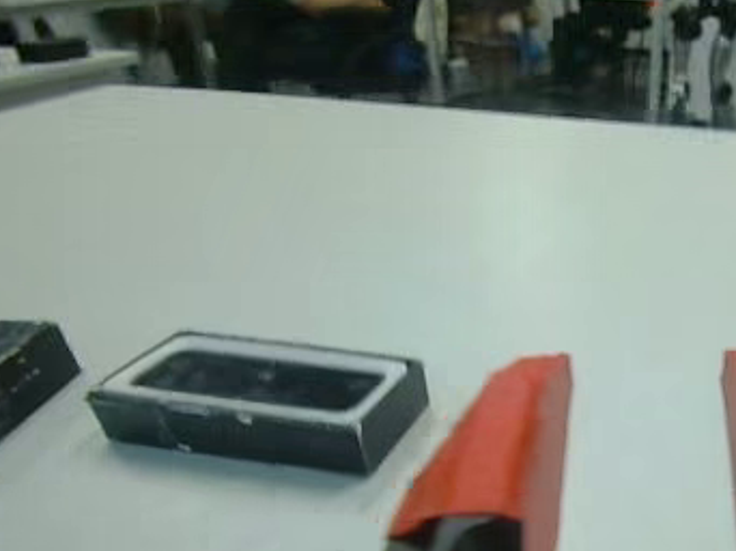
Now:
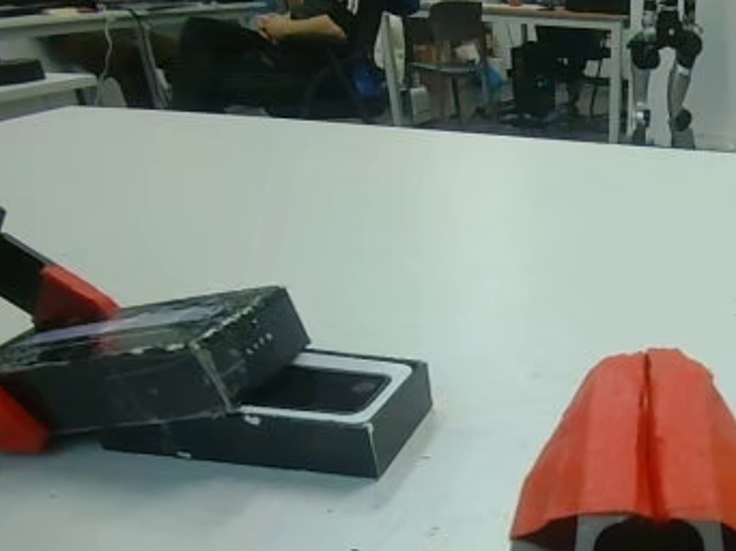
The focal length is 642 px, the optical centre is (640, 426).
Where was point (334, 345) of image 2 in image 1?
[335, 340]
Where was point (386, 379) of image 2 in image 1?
[380, 378]
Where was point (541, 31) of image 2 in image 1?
[583, 2]
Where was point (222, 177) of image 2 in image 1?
[250, 160]
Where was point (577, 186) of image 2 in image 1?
[599, 170]
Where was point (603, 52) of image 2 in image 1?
[645, 23]
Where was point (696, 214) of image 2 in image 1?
[717, 201]
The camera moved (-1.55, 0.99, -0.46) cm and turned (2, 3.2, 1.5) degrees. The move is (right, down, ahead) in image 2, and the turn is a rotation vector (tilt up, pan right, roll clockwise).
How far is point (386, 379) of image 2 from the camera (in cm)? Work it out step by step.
Same point in image 1: (380, 378)
Lens distortion: small
Without the rotation = (380, 378) rotated by (-2, -3.2, -1.5) degrees = (337, 407)
Parallax in x = 337 - 386 = -49 px
Pixels from centre = 337 - 640 = -303 px
Depth = (focal length · move right - pixels from centre · move ahead) / parallax = (642 · (-1.55) - (-303) · (-0.46)) / (-49) = (-995.1 - 139.38) / (-49) = -1134.48 / (-49) = 23.2 cm
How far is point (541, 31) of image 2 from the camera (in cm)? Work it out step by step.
Same point in image 1: (583, 2)
Lens distortion: small
Without the rotation = (583, 2) rotated by (-2, -3.2, -1.5) degrees = (538, 33)
Parallax in x = 538 - 541 = -3 px, too small to triangulate
Depth ≈ 298.8 cm
